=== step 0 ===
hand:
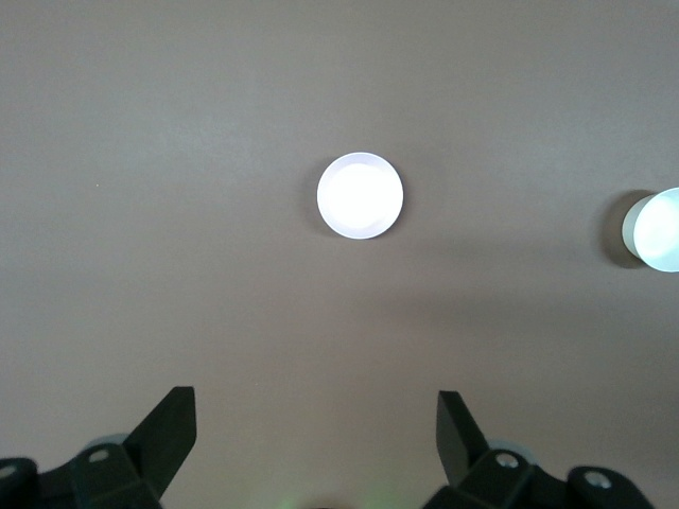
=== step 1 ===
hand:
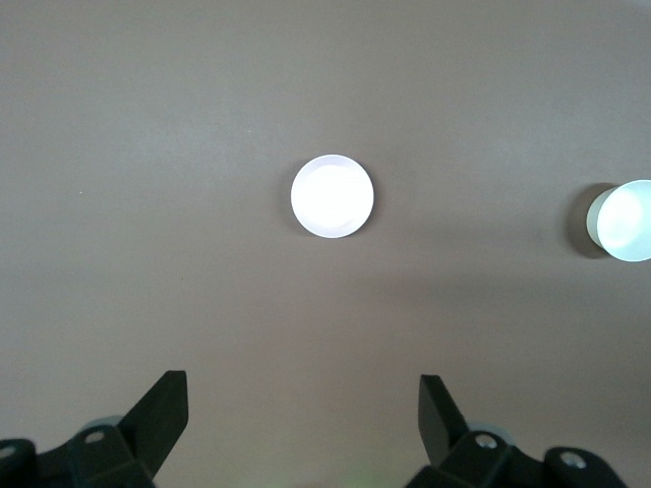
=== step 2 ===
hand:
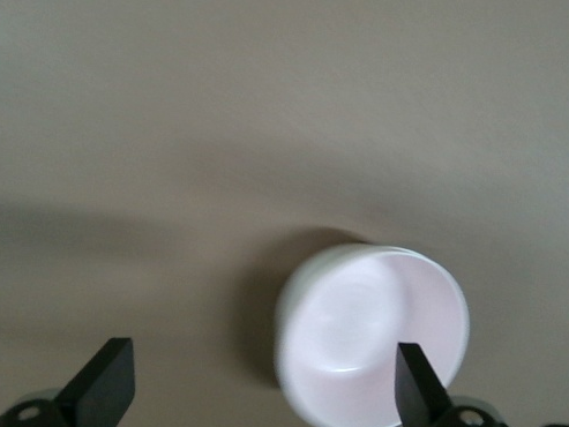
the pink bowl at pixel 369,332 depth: 30.1 centimeters.
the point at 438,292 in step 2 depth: 28.2 centimeters.
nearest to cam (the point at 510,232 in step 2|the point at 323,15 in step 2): The point at 323,15 in step 2.
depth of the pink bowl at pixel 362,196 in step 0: 60.8 centimeters.
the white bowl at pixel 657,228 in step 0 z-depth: 59.8 centimeters.
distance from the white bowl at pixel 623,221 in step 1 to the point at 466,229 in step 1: 23.4 centimeters.
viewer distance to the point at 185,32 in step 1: 57.8 centimeters.
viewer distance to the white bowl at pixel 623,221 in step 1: 59.5 centimeters.
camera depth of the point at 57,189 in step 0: 62.1 centimeters.
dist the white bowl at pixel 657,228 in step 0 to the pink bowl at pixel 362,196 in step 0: 43.5 centimeters.
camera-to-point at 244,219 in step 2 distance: 27.7 centimeters.
